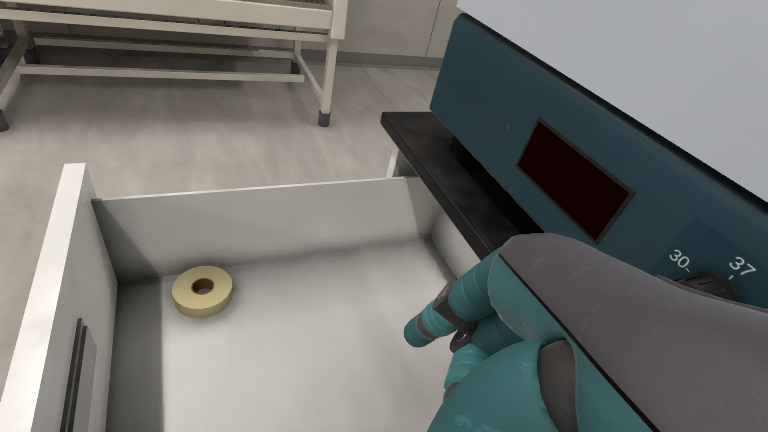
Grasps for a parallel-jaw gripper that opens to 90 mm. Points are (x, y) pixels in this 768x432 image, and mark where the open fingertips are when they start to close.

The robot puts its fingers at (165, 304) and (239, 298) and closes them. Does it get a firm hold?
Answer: Yes

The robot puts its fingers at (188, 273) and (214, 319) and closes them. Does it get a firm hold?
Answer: No

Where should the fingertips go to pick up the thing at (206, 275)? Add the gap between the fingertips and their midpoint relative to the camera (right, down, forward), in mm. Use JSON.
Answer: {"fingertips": [[167, 303], [238, 288]], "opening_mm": 83, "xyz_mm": [-224, 99, 507]}

